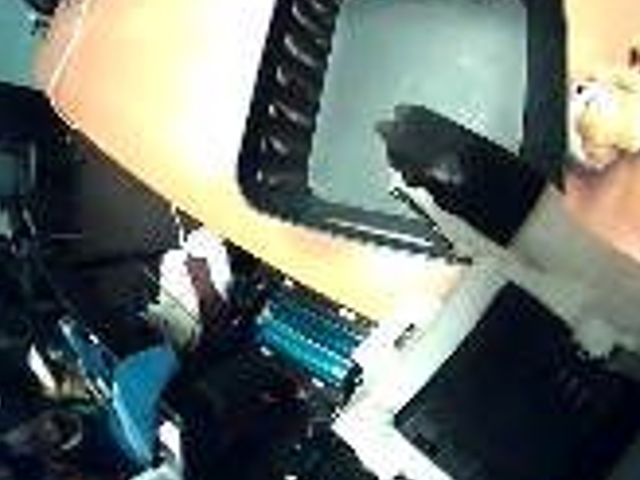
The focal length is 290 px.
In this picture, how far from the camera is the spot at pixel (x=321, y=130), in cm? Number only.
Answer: 39.0
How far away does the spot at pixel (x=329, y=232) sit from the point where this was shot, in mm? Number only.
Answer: 255
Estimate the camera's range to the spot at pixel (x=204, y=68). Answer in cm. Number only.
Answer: 48.5
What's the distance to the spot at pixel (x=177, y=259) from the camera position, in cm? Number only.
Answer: 114.3
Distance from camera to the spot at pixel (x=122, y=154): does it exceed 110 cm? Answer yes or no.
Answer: no
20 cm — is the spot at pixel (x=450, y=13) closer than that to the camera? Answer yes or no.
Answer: no
